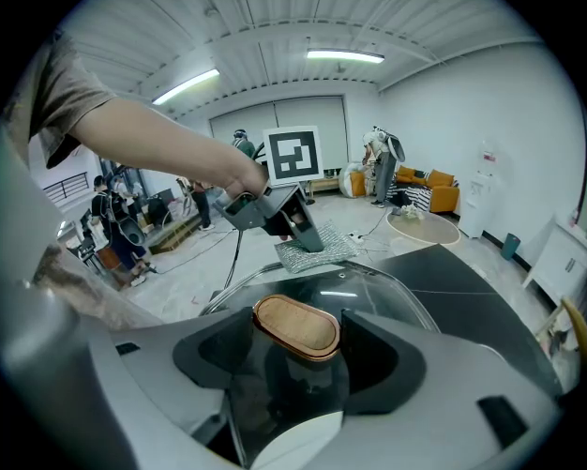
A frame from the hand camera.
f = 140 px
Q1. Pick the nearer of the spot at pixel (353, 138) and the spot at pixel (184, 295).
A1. the spot at pixel (184, 295)

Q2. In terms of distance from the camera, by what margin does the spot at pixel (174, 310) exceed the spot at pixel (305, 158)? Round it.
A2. around 3 feet

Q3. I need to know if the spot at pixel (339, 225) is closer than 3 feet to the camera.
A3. no

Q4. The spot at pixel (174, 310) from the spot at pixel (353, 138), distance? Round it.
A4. around 16 feet

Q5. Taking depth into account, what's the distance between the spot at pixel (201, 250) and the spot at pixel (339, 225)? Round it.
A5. around 7 feet

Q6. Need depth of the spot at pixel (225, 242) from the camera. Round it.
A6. around 7 feet

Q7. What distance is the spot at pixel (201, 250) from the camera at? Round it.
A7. around 7 feet

